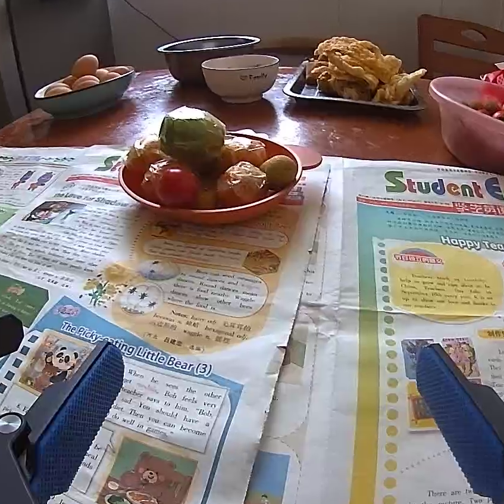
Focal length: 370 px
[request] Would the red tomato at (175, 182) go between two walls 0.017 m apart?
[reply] No.
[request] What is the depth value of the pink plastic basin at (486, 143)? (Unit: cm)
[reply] 29.7 cm.
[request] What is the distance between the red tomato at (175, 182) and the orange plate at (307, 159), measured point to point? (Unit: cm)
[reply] 11.4 cm.
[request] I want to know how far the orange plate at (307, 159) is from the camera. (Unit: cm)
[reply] 29.5 cm.
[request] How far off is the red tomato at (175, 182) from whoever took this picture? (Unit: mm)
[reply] 239 mm.
